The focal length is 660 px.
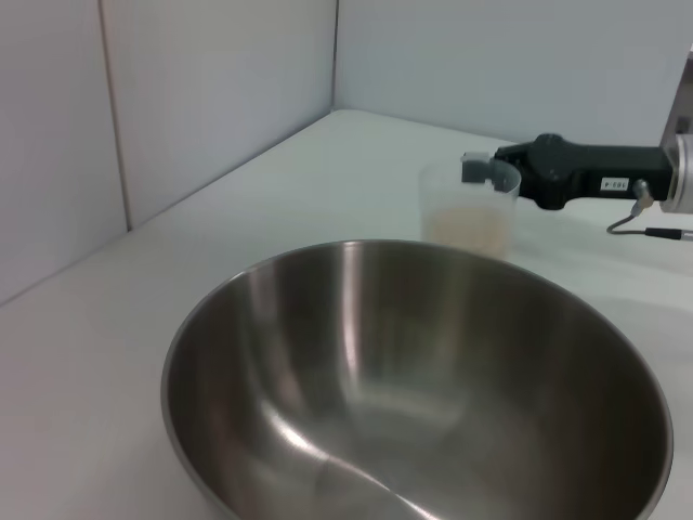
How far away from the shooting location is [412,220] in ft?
1.977

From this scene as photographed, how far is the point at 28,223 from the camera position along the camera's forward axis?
46.5 cm

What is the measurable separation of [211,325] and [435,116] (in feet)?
1.816

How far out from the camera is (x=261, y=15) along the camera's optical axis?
2.124 feet

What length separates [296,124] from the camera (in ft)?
2.549

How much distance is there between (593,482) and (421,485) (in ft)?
0.280

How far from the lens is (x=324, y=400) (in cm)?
39.1

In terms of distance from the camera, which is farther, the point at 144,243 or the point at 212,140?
the point at 212,140

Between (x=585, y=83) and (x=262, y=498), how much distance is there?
58.5cm

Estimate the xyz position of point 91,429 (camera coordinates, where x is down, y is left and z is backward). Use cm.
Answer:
(9.4, 13.9, -37.5)

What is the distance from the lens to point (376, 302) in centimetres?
40.6

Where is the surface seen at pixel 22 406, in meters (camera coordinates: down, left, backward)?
(0.084, 0.184, -0.387)

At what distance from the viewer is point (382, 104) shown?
2.743 ft

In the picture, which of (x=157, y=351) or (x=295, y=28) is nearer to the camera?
(x=157, y=351)

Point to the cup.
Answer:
[466,211]

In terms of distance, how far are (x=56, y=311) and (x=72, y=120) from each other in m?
0.135

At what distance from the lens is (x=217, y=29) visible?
0.588 meters
